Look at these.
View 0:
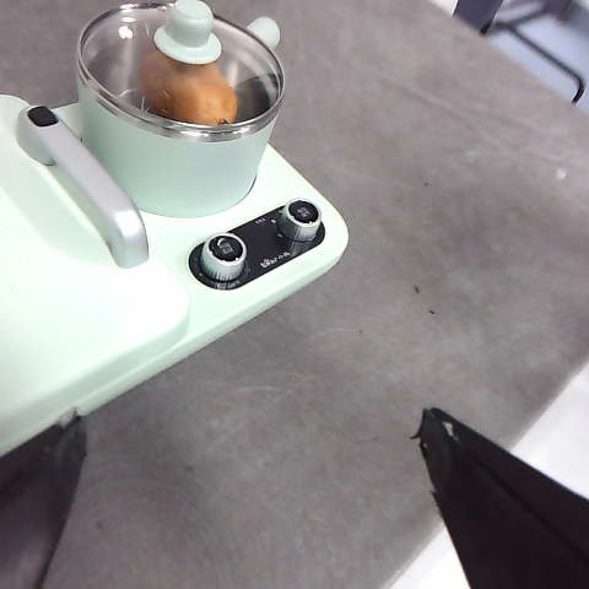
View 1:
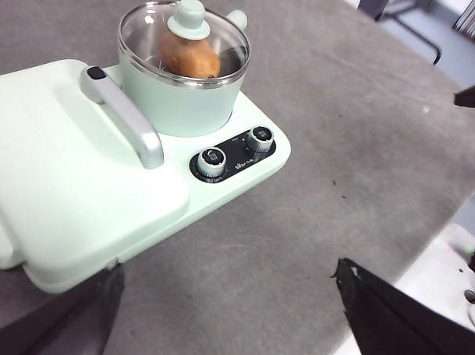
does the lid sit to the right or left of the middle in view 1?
left
